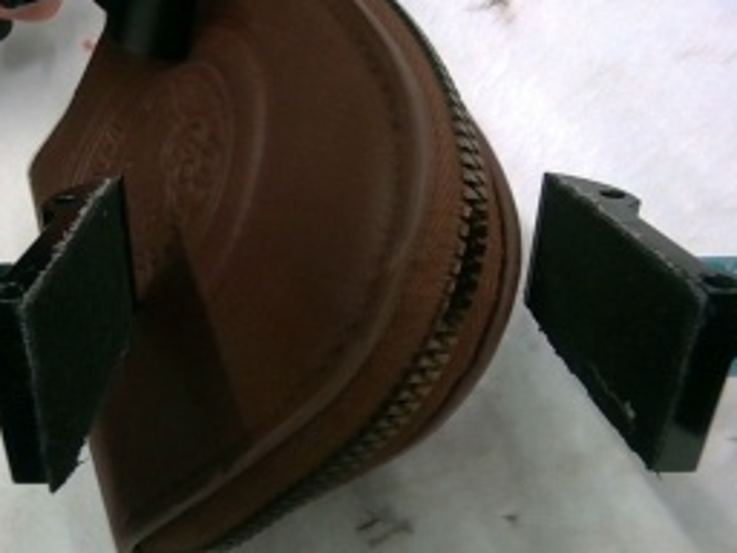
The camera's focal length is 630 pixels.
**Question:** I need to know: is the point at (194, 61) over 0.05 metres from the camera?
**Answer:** Yep

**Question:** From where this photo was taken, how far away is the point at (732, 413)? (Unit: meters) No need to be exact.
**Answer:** About 0.11 metres

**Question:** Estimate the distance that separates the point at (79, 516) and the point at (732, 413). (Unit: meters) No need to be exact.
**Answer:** About 0.12 metres

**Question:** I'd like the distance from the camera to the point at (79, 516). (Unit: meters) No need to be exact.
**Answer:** About 0.12 metres

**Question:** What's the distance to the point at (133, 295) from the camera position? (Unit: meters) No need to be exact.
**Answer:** About 0.09 metres

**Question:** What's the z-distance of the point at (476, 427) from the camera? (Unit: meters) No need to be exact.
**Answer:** About 0.12 metres

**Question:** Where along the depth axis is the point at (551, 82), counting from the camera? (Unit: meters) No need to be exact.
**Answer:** About 0.16 metres

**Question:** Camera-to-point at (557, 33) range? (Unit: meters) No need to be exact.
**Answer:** About 0.17 metres

